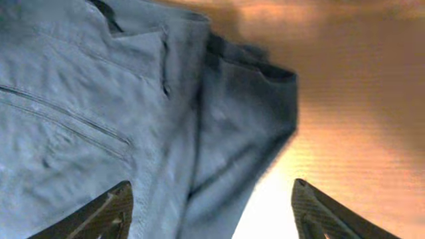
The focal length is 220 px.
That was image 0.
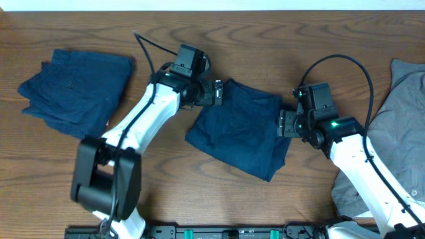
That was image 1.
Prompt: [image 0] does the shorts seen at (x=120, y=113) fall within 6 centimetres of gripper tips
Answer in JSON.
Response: {"result": false}

